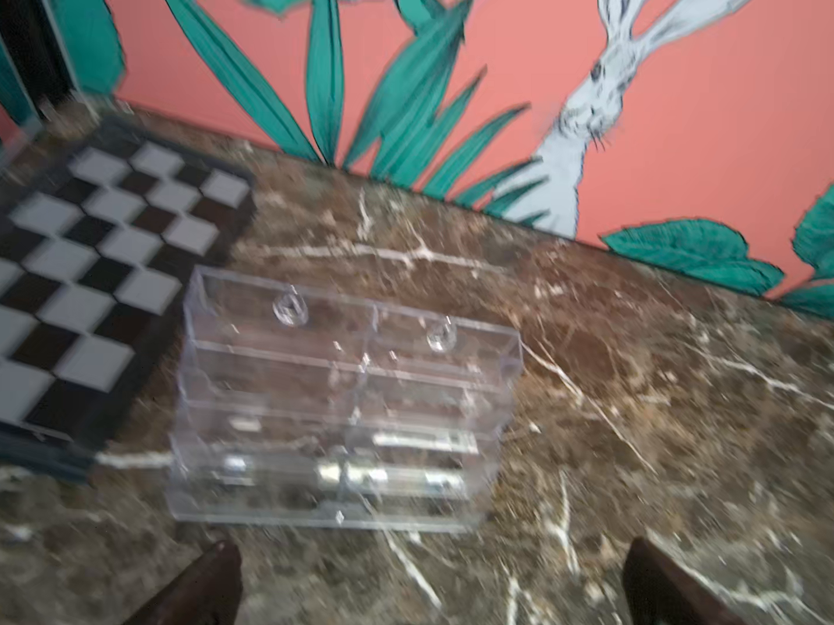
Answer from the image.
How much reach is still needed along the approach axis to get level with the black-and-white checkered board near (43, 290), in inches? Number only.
6.5
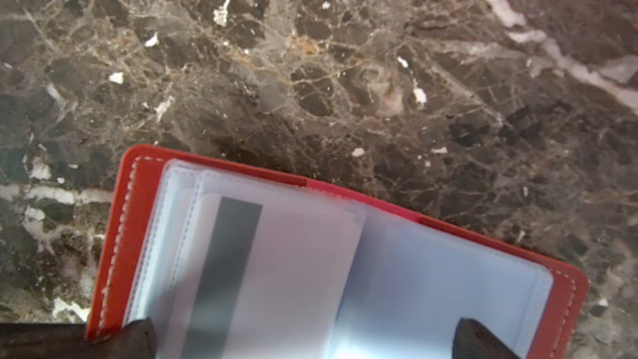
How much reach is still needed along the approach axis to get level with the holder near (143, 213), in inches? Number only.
0.5
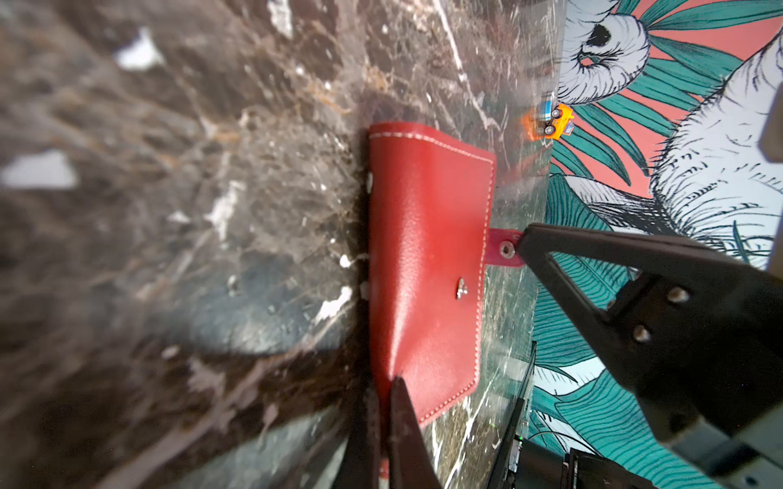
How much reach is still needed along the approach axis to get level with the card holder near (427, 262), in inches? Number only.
0.8
